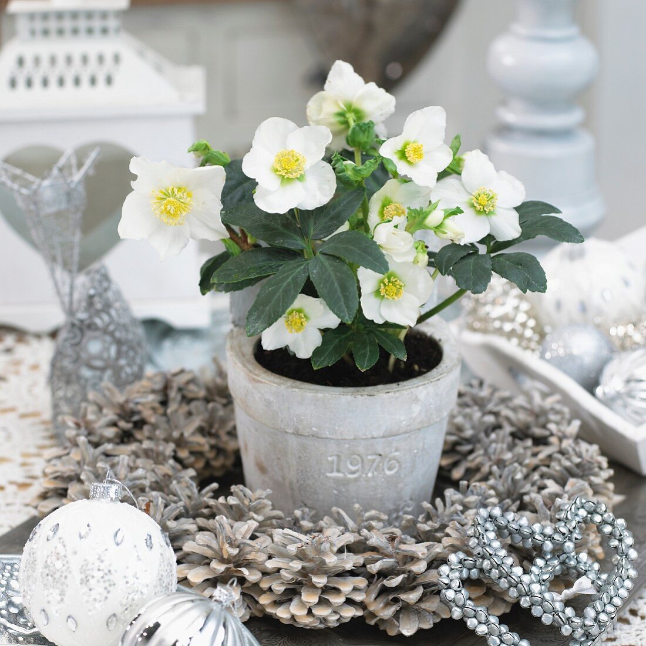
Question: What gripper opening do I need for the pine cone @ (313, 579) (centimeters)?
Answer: 5.7 centimeters or so.

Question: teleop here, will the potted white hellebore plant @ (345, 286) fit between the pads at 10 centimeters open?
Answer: no

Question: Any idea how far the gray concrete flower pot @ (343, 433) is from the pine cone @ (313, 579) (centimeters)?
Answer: Just about 8.8 centimeters.

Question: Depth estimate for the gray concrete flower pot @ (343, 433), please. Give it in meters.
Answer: 0.812 meters, roughly.

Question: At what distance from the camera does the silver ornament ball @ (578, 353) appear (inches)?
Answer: 39.4 inches from the camera.

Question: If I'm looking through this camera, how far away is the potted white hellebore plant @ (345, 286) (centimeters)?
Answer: About 75.2 centimeters.

